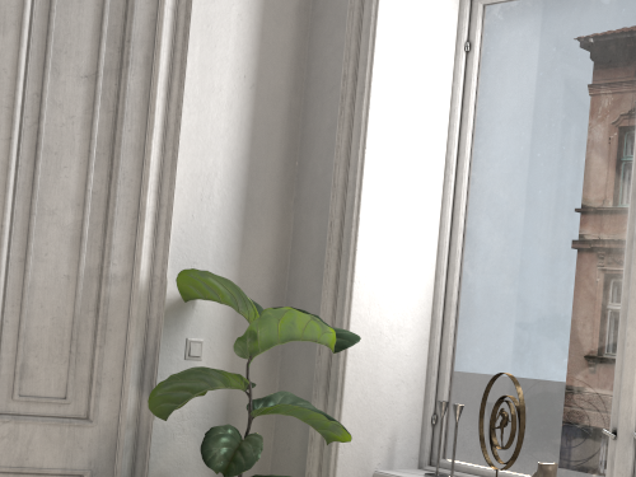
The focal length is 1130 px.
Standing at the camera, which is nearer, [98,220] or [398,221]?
[98,220]

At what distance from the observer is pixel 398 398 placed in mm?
4355

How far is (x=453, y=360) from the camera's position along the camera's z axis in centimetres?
444

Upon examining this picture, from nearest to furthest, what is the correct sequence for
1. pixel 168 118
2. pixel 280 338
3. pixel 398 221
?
pixel 280 338
pixel 168 118
pixel 398 221

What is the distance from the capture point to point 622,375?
386 cm

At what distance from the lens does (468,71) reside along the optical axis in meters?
4.53

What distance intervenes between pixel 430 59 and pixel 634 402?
1.54 m

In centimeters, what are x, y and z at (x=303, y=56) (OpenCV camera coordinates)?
(-6, -71, 449)

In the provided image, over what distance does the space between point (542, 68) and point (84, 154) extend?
1.73 meters

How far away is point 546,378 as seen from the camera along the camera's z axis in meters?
4.12

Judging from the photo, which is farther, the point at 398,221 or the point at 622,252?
the point at 398,221

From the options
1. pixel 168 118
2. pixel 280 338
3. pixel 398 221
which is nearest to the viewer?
pixel 280 338

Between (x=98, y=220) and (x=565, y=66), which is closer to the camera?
(x=98, y=220)

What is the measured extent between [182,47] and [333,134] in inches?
26.8

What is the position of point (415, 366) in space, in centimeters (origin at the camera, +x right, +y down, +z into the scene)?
(38, 50, 442)

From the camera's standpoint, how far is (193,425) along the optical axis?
4125 millimetres

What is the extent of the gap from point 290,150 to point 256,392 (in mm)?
954

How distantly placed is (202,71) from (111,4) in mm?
405

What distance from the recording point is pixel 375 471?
4262 mm

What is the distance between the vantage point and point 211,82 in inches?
164

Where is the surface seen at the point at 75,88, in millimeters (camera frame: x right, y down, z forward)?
(-840, -519, 3920)

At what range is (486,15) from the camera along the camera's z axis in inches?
178

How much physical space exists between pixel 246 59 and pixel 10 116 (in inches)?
36.8
